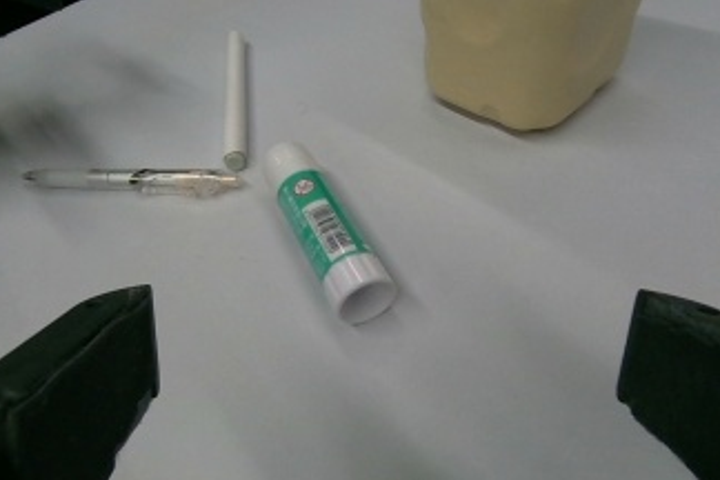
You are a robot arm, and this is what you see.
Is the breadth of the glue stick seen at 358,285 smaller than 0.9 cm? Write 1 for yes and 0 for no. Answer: 0
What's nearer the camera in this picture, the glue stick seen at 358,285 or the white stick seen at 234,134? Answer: glue stick
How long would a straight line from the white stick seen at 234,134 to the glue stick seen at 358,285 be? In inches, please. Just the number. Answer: 5.6
